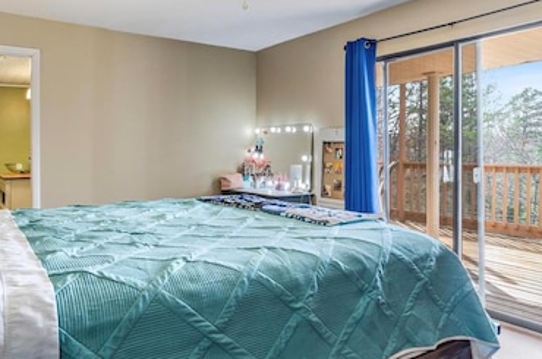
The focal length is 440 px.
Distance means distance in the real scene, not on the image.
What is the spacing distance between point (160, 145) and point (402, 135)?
271 centimetres

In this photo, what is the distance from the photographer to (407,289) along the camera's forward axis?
1807 millimetres

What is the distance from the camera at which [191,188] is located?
5415 mm

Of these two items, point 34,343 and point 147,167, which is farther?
point 147,167

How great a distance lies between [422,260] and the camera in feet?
6.17

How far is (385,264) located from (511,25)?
229 cm

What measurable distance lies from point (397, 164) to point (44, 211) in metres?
3.07

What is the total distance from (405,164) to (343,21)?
5.19 feet

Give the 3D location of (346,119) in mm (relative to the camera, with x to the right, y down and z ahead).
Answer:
(740, -593, 4267)

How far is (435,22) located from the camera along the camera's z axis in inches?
140

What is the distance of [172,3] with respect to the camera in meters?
3.84

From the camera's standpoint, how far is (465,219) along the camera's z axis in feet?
11.8

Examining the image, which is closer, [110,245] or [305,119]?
[110,245]

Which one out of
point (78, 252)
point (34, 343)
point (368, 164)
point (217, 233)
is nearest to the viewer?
point (34, 343)

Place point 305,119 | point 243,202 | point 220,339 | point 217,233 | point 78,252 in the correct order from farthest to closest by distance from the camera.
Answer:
1. point 305,119
2. point 243,202
3. point 217,233
4. point 78,252
5. point 220,339

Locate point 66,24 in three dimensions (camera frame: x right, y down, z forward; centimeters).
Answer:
(-207, -159, 444)

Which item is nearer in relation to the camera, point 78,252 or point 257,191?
point 78,252

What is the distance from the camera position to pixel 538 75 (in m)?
4.41

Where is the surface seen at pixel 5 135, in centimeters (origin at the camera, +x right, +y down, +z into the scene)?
(-474, -81, 798)

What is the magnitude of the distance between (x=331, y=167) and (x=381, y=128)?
2.34 ft

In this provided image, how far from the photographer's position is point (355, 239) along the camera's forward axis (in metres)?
1.86

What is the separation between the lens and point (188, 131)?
5.32 metres

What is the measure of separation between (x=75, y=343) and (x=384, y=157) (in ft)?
11.7
